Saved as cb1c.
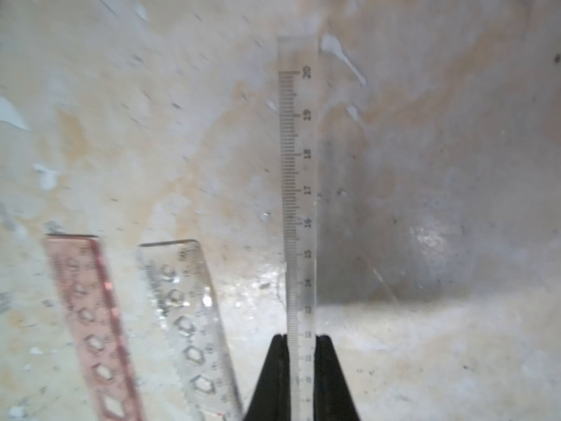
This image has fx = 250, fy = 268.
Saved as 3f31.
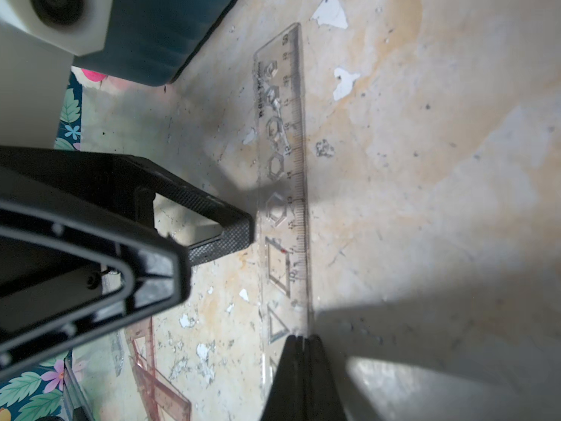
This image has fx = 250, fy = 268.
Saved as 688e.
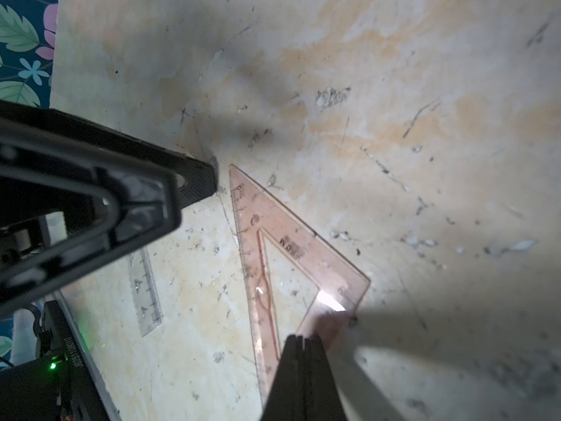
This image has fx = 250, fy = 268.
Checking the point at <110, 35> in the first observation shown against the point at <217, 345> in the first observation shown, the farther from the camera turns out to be the point at <217, 345> in the first observation shown.
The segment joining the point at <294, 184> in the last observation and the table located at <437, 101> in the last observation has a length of 5.8 centimeters.
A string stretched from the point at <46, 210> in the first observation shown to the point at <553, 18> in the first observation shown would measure 20.7 centimeters.
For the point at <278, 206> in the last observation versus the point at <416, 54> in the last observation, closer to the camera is the point at <416, 54> in the last observation.
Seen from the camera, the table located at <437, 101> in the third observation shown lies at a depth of 7.3 centimeters.
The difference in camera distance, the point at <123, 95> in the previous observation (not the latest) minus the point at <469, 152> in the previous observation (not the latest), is 25.4 centimeters.
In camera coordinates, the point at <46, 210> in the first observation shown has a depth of 12.9 centimeters.
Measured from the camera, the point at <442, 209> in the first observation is 9.0 centimeters away.
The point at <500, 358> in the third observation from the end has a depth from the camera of 10.1 centimeters.
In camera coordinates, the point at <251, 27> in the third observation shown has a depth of 12.3 centimeters.
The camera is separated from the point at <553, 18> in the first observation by 6.7 centimeters.
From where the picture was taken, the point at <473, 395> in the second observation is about 6.1 centimeters away.
